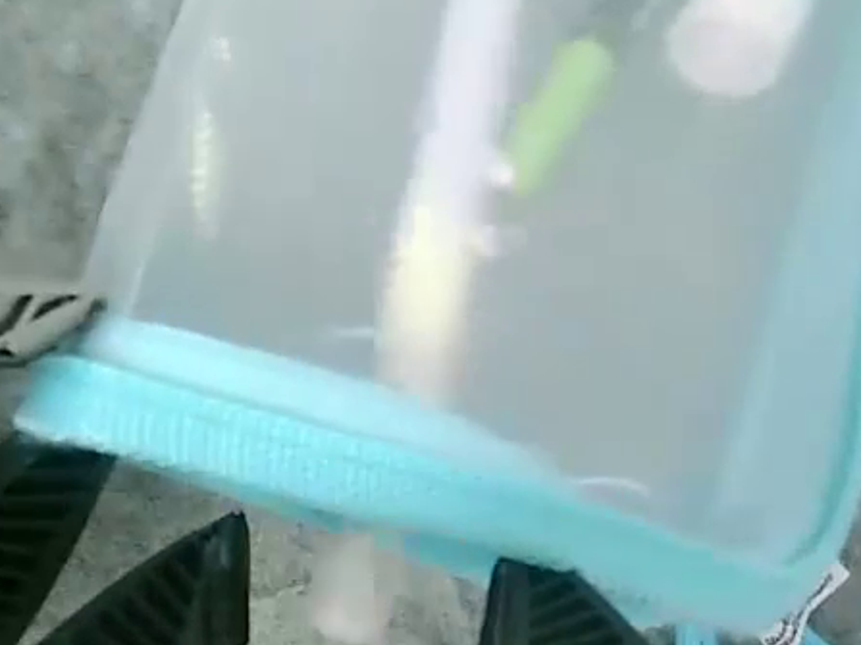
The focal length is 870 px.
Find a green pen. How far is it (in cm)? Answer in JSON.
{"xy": [557, 112], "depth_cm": 18.2}
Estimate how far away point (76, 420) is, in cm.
12.1
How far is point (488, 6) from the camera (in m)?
0.175
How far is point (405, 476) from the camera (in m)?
0.123
